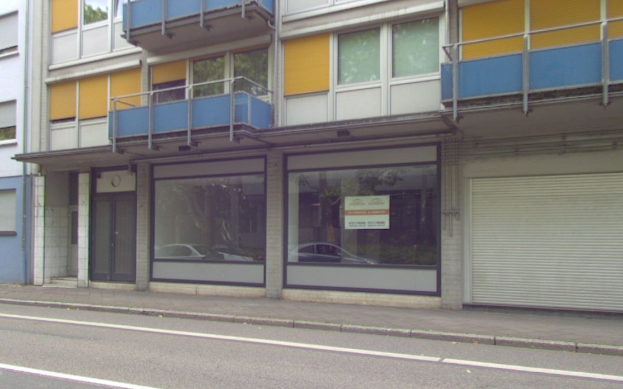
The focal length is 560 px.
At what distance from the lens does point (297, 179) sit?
13.7 meters

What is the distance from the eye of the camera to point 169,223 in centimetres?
1538

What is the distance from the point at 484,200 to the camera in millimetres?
11325

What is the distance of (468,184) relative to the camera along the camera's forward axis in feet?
37.6

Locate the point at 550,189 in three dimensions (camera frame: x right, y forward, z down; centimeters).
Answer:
(443, 1093, -8)

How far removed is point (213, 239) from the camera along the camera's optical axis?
17373 mm

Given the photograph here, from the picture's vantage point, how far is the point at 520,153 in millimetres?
11074

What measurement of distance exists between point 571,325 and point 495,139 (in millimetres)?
3579

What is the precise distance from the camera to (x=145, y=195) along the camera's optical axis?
1465cm

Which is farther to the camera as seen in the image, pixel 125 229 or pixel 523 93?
pixel 125 229

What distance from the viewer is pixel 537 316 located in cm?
1074

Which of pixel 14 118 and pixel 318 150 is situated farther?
pixel 14 118

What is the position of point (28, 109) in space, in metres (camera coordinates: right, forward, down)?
(-8.74, 16.61, -2.55)

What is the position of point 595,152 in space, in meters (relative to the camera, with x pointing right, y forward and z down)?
(5.10, 10.69, -0.72)

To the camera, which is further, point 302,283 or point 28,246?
point 28,246

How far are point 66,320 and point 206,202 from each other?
279 inches

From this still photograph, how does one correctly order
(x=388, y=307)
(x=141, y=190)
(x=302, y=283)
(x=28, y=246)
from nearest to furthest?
(x=388, y=307), (x=302, y=283), (x=141, y=190), (x=28, y=246)

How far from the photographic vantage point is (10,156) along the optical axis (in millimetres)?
16840

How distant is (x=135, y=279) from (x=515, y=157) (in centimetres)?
967

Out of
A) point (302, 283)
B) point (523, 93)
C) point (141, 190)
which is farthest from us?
point (141, 190)

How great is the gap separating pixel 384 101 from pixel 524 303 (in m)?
4.86

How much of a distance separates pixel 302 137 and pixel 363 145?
1340 mm

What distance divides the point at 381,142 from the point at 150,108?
5382 millimetres
